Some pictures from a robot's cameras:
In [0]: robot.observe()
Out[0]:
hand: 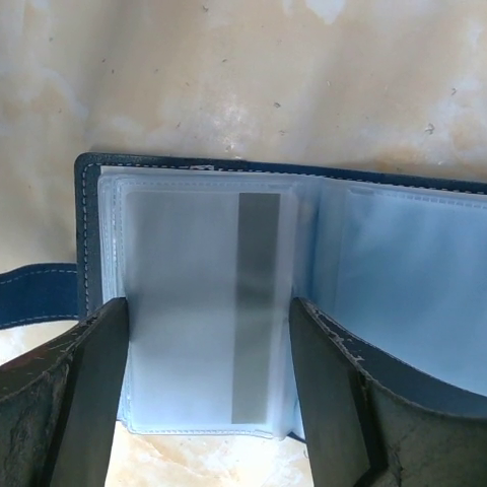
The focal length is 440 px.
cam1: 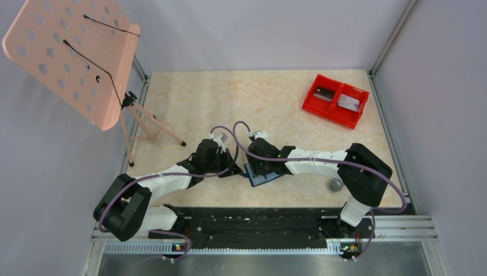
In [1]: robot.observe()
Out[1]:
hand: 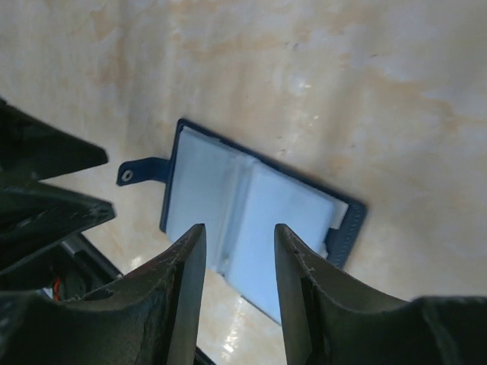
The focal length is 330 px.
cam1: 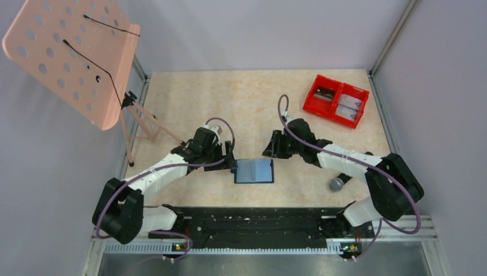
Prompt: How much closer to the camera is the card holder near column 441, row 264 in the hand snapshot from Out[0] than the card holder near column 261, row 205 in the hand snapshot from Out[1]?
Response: 0.096 metres

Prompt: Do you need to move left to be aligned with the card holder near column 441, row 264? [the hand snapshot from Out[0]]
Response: no

